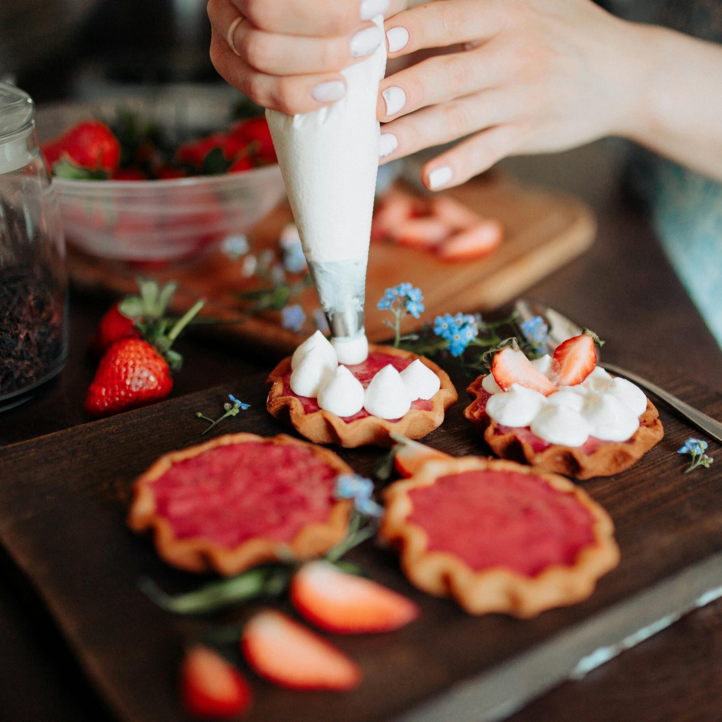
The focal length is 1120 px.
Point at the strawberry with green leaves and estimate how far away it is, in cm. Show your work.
Pixel: (141, 354)
Edge pixels: (109, 415), (174, 284)
Size in the image = √((174 − 109)² + (415 − 284)²) = 146 px
True size ≈ 7.4 cm
Depth = focal length × true size / size in the image = 1120 × 7.4 / 146 = 56.8 cm
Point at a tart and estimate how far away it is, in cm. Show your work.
Pixel: (498, 536)
Edge pixels: (385, 512), (617, 560)
Size in the image = √((617 − 385)² + (560 − 512)²) = 237 px
True size ≈ 9.5 cm
Depth = focal length × true size / size in the image = 1120 × 9.5 / 237 = 44.9 cm
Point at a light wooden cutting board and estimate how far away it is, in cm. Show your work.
Pixel: (390, 264)
Edge pixels: (79, 285), (592, 235)
Size in the image = √((592 − 79)² + (285 − 235)²) = 515 px
True size ≈ 34.7 cm
Depth = focal length × true size / size in the image = 1120 × 34.7 / 515 = 75.5 cm
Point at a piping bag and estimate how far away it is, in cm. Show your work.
Pixel: (335, 194)
Edge pixels: (341, 361), (375, 18)
Size in the image = √((375 − 341)² + (361 − 18)²) = 345 px
True size ≈ 15.5 cm
Depth = focal length × true size / size in the image = 1120 × 15.5 / 345 = 50.3 cm
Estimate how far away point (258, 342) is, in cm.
64.8
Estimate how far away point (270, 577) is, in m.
0.437
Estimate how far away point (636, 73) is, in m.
0.689
